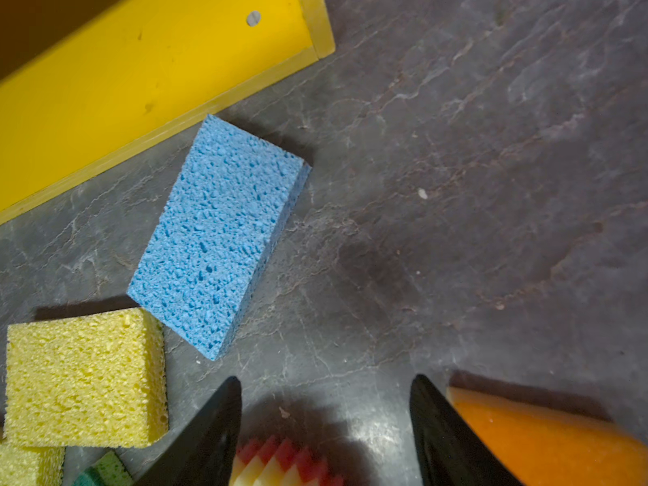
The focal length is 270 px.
How far is the green sponge @ (109, 463) beyond where the jaws currently end, along the gripper axis? Tell me briefly.
Answer:
3.5 centimeters ahead.
Which is closest to the gripper fingers — the board sponge @ (85, 367) or the orange sponge @ (555, 448)? Answer in a sentence.
Answer:
Closest is the orange sponge.
Ignoring left-right and up-down, how far ahead of the fingers along the gripper's pointing direction is the blue sponge @ (239, 183)? Tell me briefly.
Answer:
About 9.8 centimeters along the axis.
In the wrist image, what vertical offset does the blue sponge @ (239, 183) have from the end effector's pointing axis? Answer in a sentence.
Answer:
Go 4.0 centimeters up.
Does reaching the blue sponge @ (239, 183) mean moving the hand left or right? Tell me briefly.
Answer:
Left, as far as I can tell.
Vertically, in the gripper's view, how far is the green sponge @ (109, 463) from the jaws' center line? Answer in a sentence.
Answer:
I'd say 11.4 centimeters down.
Does the green sponge @ (109, 463) lie left or right of the jaws? Tell me briefly.
Answer:
Hmm, left.
